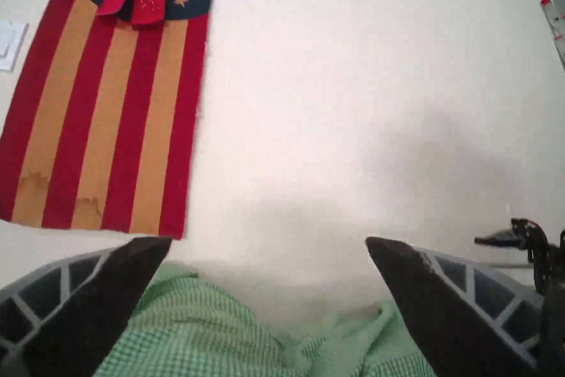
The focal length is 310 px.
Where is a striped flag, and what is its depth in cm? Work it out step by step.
Location: (93, 152)
Edges: (22, 69), (199, 90)
Apparent size = sqrt((199 - 22)**2 + (90 - 69)**2) = 178 px
True size ~ 33.9 cm
Depth = focal length * true size / apparent size = 310 * 33.9 / 178 = 59.0 cm
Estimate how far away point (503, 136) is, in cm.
111.2
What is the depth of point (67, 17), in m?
0.572
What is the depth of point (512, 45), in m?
1.364
